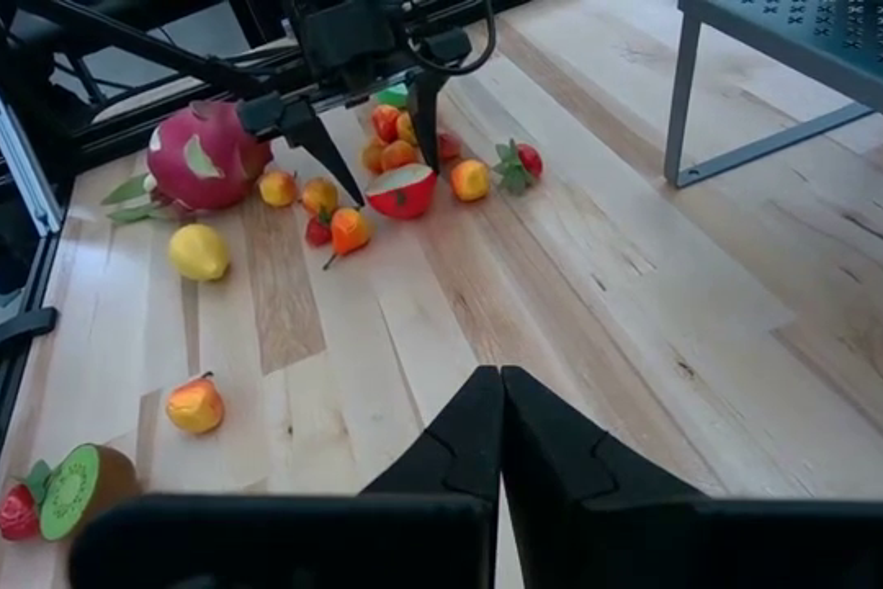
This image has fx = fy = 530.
Asked which side of the small orange fruit at (396, 156) the yellow fruit at (197, 244) is on, which answer would be a lie, right or left?
a. right b. left
-> a.
To carry something from the yellow fruit at (197, 244) over to the small orange fruit at (396, 156), which direction in the camera image does the arm travel, left or right?
a. left b. right
-> b.
